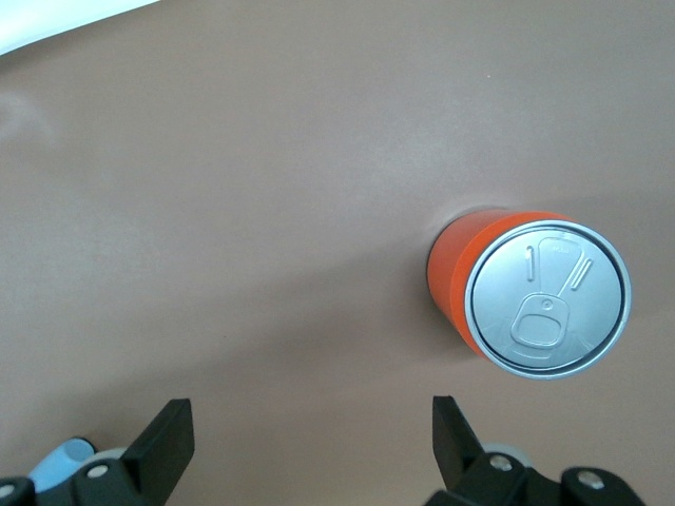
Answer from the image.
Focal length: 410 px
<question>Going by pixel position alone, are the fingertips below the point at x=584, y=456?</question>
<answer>no</answer>
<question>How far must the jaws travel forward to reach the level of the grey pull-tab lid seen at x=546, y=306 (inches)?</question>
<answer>around 9.8 in</answer>
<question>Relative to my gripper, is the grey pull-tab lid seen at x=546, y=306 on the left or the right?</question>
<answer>right</answer>
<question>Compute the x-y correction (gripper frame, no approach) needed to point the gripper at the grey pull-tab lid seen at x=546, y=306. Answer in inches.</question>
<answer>right: 8.8 in / down: 0.9 in</answer>
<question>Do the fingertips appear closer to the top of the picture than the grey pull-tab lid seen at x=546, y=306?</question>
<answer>no</answer>
